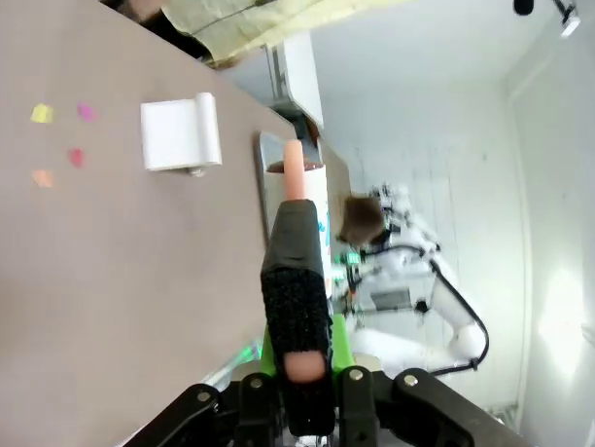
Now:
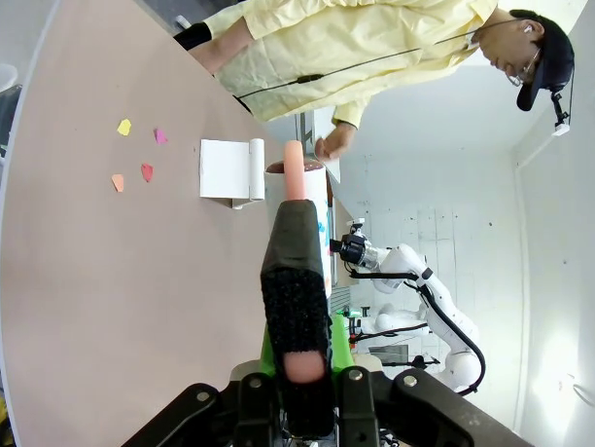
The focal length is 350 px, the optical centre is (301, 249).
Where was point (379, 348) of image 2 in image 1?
[381, 294]
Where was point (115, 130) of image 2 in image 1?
[29, 120]
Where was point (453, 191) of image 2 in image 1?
[445, 127]
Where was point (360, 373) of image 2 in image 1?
on the gripper
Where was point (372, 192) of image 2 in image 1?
[361, 133]
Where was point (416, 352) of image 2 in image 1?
[418, 295]
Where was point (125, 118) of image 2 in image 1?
[40, 103]
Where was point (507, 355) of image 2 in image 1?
[510, 293]
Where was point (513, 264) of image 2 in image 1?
[511, 199]
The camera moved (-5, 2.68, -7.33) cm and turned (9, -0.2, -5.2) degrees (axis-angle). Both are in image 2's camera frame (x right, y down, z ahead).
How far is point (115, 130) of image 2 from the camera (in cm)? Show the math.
In image 1: (29, 120)
Lens distortion: too large to triangulate
Estimated depth ≈ 37.7 cm
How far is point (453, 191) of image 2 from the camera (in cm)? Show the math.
In image 1: (445, 127)
Lens distortion: too large to triangulate
Estimated depth ≈ 370.6 cm
